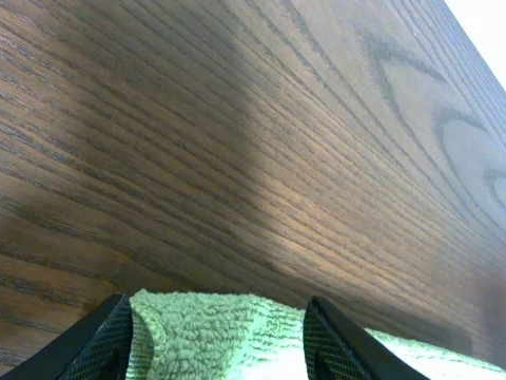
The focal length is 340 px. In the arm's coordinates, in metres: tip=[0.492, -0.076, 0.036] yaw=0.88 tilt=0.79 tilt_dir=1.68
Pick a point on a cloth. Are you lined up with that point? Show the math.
Cloth: at (206, 336)
Where the gripper would land, going straight down: (173, 296)
Gap right in the image ≈ 0.007 m
Gap up in the image ≈ -0.011 m
Image right, in the arm's axes = (cos(yaw), sin(yaw)) = (cos(0.88), sin(0.88)) = (0.637, 0.771)
Image up, in the arm's axes = (-sin(yaw), cos(yaw)) = (-0.771, 0.637)
Move = gap right × image right + gap up × image up = 0.007 × (0.637, 0.771) + (-0.011) × (-0.771, 0.637) = (0.013, -0.002) m
Target = tip + move = (0.492, -0.076) + (0.013, -0.002) = (0.505, -0.078) m
Distance to move = √(0.013² + (-0.002)²) = 0.013 m
Lined up (within 0.02 m)? 0.013 < 0.02, so yes
